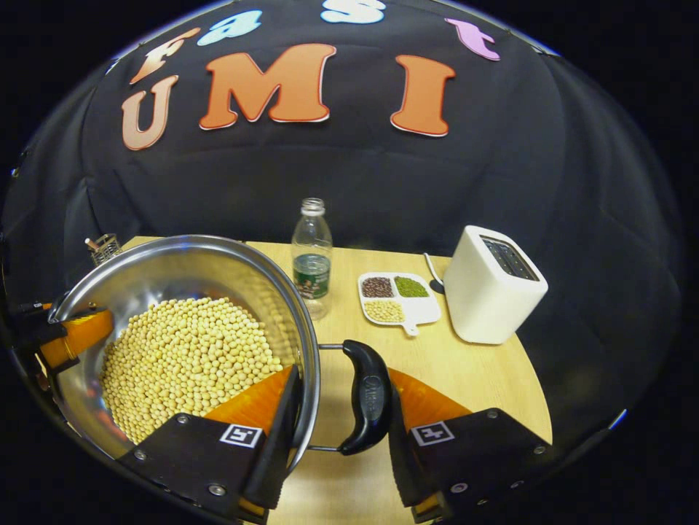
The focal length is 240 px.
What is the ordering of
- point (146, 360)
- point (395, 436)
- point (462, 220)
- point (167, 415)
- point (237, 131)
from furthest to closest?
point (462, 220) → point (237, 131) → point (146, 360) → point (167, 415) → point (395, 436)

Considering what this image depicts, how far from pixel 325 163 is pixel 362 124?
0.483ft

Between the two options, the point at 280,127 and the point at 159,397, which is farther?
the point at 280,127

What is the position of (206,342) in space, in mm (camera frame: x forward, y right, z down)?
(169, -127, 81)

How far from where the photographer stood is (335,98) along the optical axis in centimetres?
41.7

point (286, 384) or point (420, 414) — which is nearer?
point (420, 414)

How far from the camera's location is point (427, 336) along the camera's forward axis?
39.2 cm

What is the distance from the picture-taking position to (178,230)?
605 mm

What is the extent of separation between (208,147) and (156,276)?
490 millimetres

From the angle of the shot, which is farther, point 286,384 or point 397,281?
point 397,281

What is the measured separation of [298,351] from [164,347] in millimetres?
145

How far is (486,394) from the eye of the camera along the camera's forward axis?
288 mm

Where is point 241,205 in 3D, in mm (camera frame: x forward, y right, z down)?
(581, -297, -183)

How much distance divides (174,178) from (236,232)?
0.936 ft

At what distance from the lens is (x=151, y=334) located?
15.9 centimetres

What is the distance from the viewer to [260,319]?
193 mm

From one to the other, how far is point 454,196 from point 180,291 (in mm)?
662

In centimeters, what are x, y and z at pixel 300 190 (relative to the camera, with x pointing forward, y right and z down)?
(57.1, -12.5, -21.3)

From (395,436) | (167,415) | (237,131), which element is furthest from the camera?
(237,131)

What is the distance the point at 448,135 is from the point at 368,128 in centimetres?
20.9

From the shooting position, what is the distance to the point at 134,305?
171 mm

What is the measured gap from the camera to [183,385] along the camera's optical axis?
0.429ft

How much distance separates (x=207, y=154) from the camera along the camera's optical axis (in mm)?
478
